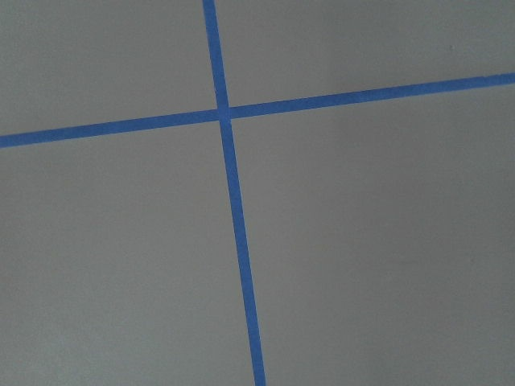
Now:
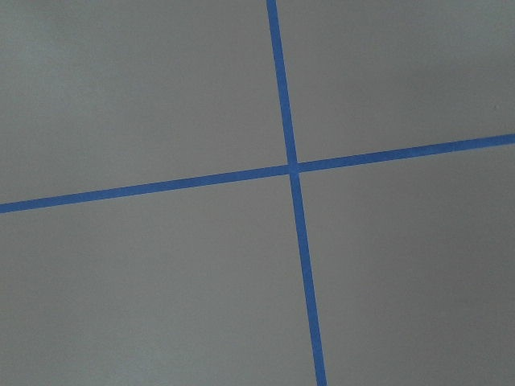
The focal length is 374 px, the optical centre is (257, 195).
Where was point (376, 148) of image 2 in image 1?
[320, 91]
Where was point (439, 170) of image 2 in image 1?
[389, 118]
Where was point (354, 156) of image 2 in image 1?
[295, 100]
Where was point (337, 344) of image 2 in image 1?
[275, 316]
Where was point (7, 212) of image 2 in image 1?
out of view
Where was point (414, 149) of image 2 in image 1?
[362, 93]
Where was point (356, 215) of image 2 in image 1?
[297, 169]
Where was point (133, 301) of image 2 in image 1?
[28, 278]
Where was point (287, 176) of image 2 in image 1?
[217, 123]
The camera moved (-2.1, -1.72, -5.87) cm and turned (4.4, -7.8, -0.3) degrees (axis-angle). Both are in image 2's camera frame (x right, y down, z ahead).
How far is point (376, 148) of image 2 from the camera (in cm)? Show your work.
Same point in image 1: (320, 91)
Lens distortion: small
Corrected for the turn = (320, 91) rotated by (-4.4, 7.8, 0.3) degrees = (373, 119)
Shift in y = 119 - 148 = -29 px
Pixels from centre = 119 - 195 = -76 px
Depth = (focal length * move down - pixels from centre * move ahead) / shift = (374 * (-1.72) - (-76) * (-5.87)) / (-29) = (-643.28 - 446.12) / (-29) = -1089.4 / (-29) = 37.6 cm
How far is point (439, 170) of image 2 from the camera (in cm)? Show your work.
Same point in image 1: (389, 118)
Lens distortion: small
Corrected for the turn = (389, 118) rotated by (-4.4, 7.8, 0.3) degrees = (448, 145)
Shift in y = 145 - 170 = -25 px
Pixels from centre = 145 - 195 = -50 px
Depth = (focal length * move down - pixels from centre * move ahead) / shift = (374 * (-1.72) - (-50) * (-5.87)) / (-25) = (-643.28 - 293.5) / (-25) = -936.78 / (-25) = 37.5 cm
